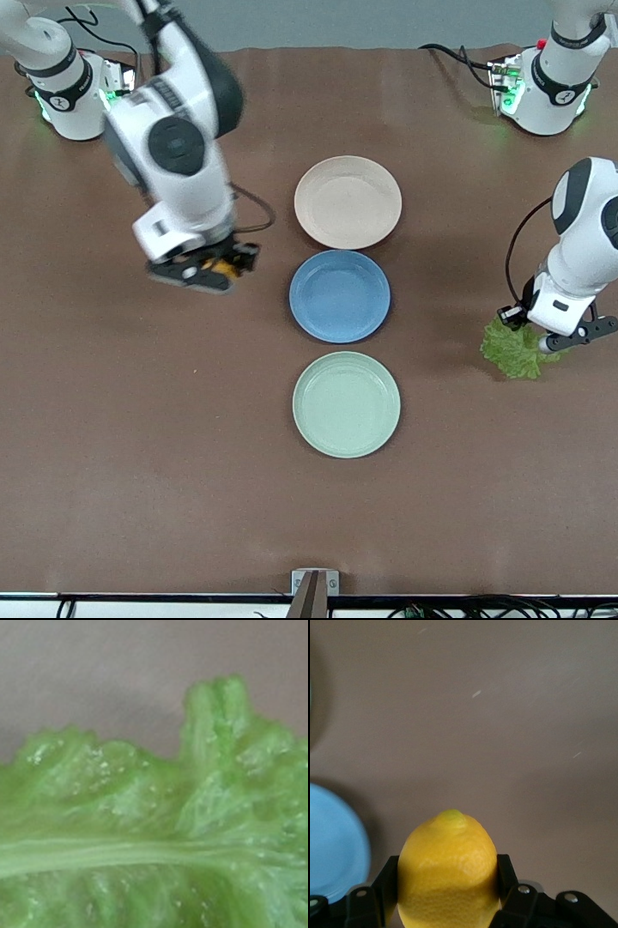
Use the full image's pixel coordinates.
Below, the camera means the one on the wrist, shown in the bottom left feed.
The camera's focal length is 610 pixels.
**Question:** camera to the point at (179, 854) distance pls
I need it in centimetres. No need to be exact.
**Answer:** I'd say 14cm.

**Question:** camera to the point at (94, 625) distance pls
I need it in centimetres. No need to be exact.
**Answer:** I'd say 25cm.

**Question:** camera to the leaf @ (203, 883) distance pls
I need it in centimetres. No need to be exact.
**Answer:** I'd say 15cm.

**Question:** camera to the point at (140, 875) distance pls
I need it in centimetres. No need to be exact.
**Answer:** I'd say 15cm.

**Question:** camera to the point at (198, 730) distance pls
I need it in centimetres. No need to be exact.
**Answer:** I'd say 16cm.

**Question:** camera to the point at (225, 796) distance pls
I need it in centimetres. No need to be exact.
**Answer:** I'd say 15cm.

